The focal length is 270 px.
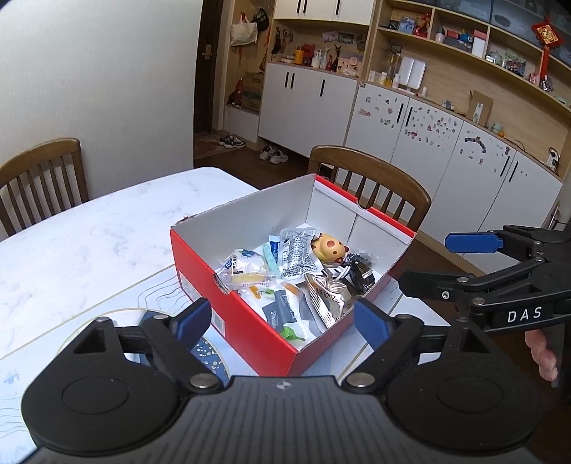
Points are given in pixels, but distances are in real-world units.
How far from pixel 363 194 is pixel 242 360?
1936 millimetres

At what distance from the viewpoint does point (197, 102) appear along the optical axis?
2725 millimetres

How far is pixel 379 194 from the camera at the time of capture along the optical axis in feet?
6.409

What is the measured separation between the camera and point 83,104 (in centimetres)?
75.9

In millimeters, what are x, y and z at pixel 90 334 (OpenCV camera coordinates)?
(-71, 36, 75)

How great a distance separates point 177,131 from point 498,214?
6.640 feet

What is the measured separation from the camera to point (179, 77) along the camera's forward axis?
1032mm

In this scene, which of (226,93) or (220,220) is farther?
(226,93)

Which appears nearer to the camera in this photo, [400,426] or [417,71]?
[400,426]

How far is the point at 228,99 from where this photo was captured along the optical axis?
2.782 m

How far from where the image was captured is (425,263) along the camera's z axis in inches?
66.86

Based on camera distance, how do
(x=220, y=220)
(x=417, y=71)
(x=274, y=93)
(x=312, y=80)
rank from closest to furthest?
1. (x=220, y=220)
2. (x=417, y=71)
3. (x=312, y=80)
4. (x=274, y=93)

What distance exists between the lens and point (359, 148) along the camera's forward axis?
195.1 cm

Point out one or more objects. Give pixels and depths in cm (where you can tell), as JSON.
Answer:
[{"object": "silver snack bag", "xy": [328, 296], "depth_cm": 34.6}, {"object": "red shoe box", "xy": [250, 314], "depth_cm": 22.9}, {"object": "pale placemat", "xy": [143, 300], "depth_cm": 33.7}, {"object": "white marble table", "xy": [89, 242], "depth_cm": 39.9}, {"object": "yellow spotted toy", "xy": [330, 246], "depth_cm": 40.7}, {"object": "printed clear packet", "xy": [296, 256]}]

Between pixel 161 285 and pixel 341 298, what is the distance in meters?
0.259

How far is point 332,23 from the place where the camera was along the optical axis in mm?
1651

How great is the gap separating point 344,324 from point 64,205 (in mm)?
1217

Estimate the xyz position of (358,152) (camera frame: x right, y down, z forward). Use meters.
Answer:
(0.257, -0.289, 0.855)
